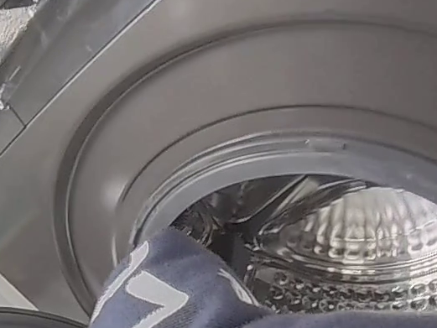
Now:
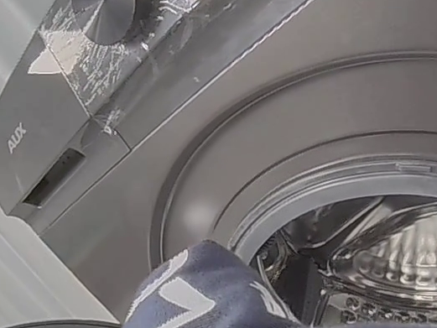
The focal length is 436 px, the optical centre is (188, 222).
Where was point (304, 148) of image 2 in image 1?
[207, 124]
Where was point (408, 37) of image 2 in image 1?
[317, 0]
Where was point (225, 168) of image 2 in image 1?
[126, 145]
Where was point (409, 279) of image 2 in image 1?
[338, 253]
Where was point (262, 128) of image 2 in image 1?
[162, 102]
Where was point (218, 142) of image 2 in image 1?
[117, 117]
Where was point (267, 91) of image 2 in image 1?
[165, 61]
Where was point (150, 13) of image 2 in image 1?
out of view
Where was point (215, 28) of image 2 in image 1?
out of view
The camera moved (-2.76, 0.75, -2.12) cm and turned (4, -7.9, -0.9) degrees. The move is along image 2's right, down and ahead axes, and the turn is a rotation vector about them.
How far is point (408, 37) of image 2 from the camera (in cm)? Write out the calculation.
Match in image 1: (317, 0)
Lens distortion: too large to triangulate
Depth by eye ≈ 19.9 cm
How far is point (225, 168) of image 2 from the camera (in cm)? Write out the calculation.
Match in image 1: (126, 145)
Lens distortion: small
Corrected for the turn = (126, 145) rotated by (-4, 7.9, 0.9) degrees = (188, 176)
Disparity in x = 188 - 225 = -37 px
Pixels from centre = 188 - 188 = 0 px
Depth = (focal length * move right - pixels from centre * move ahead) / disparity = (436 * (-2.76) - 0 * (-2.12)) / (-37) = (-1203.36 - 0) / (-37) = -1203.36 / (-37) = 32.5 cm
